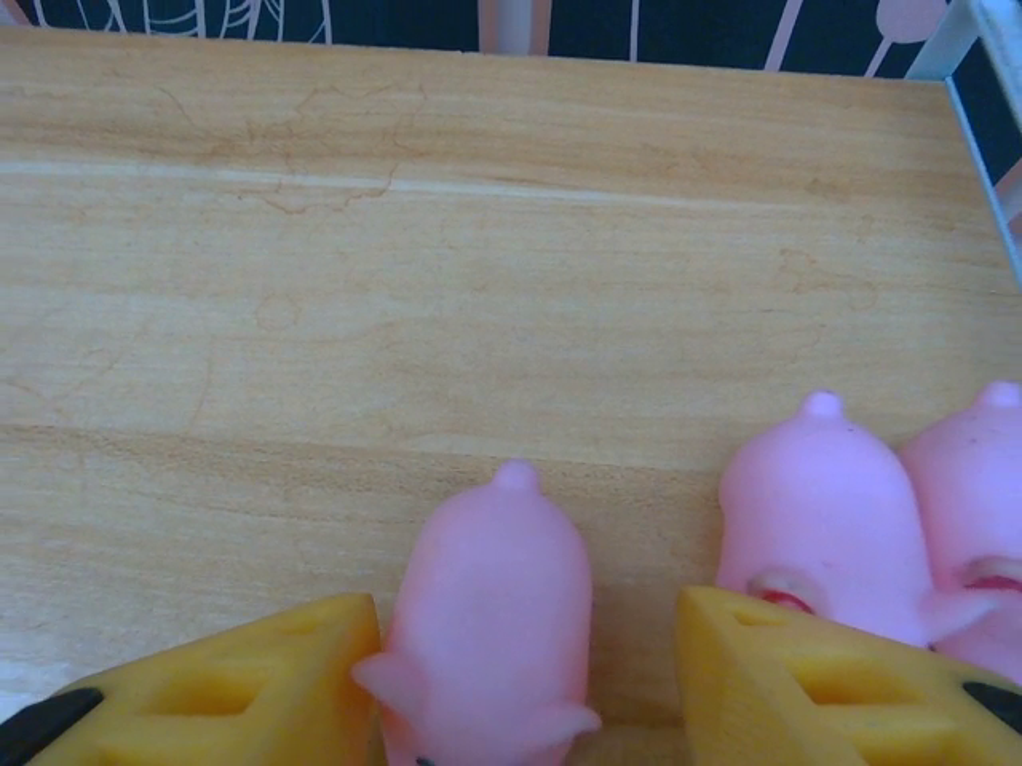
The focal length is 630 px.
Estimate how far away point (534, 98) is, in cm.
17.1
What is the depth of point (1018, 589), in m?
0.089
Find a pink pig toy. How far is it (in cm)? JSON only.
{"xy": [481, 669], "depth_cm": 8.0}
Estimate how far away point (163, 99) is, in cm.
16.8
